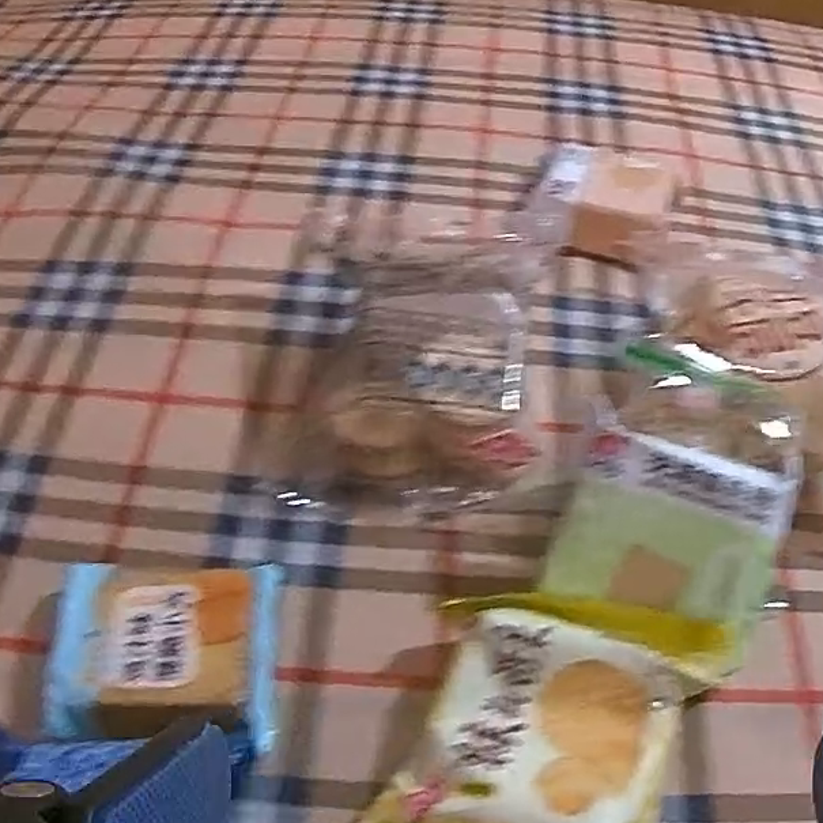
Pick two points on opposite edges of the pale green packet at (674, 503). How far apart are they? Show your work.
Real span ~ 5.4 cm
Edge pixels: (581, 469), (780, 543)
Span in pixels = sqrt((780 - 581)**2 + (543 - 469)**2) = 212 px
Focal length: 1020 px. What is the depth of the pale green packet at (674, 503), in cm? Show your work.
Distance from the camera = focal length * real span / span in pixels = 1020 * 5.4 / 212 = 26.0 cm
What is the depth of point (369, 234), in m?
0.387
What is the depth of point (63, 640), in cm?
23.5
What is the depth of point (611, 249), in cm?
38.9
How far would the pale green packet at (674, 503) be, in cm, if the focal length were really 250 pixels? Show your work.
Distance from the camera = focal length * real span / span in pixels = 250 * 5.4 / 212 = 6.4 cm
